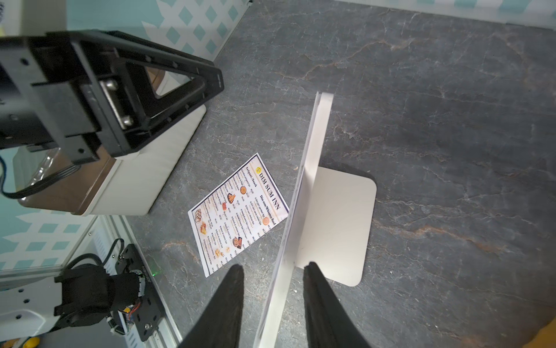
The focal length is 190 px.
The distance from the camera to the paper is 38.8 centimetres.
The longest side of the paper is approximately 20.8 centimetres.
